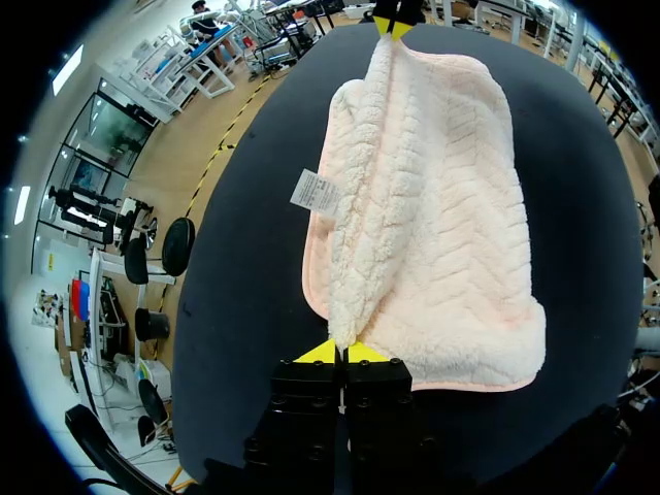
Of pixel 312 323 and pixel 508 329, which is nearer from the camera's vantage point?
pixel 508 329

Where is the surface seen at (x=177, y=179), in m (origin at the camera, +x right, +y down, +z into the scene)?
(-1.621, -0.764, 1.663)

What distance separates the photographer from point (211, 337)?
0.219 meters

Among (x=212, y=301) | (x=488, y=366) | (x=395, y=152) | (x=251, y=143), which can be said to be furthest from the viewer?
(x=251, y=143)

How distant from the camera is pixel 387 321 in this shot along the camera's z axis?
0.130m

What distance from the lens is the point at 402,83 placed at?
0.145 m

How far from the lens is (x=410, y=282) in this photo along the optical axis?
13.6 cm

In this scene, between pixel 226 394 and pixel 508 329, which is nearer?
pixel 508 329

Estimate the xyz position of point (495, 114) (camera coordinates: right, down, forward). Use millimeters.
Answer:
(152, -137, 137)

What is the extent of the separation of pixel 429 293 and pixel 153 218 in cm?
264.5

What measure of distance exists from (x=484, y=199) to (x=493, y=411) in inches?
7.34

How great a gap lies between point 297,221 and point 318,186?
0.193ft

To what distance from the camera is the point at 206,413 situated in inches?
7.95

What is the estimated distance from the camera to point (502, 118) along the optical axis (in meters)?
0.136

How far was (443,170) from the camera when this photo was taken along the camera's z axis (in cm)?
14.8

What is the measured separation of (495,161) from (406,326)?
15.0 cm

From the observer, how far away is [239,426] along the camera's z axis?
0.185 metres

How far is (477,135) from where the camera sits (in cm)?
14.2

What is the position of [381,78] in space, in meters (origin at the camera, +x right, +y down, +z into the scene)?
(0.037, -0.154, 0.141)

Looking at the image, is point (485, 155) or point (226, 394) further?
point (226, 394)

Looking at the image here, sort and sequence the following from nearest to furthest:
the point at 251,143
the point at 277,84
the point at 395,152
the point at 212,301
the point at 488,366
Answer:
the point at 488,366, the point at 395,152, the point at 212,301, the point at 251,143, the point at 277,84

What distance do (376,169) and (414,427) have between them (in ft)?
0.448

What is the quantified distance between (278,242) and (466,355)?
0.629 ft
